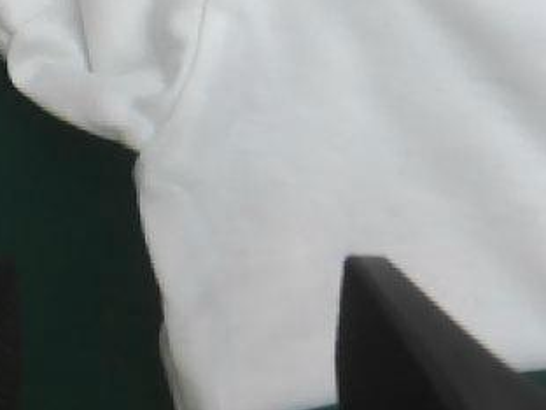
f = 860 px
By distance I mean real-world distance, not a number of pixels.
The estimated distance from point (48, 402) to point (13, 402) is 13 centimeters.
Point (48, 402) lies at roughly 24 centimeters from the camera.
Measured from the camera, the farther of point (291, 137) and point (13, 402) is point (291, 137).
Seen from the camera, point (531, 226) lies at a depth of 24 centimeters.
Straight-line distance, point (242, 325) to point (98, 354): 4 centimeters.
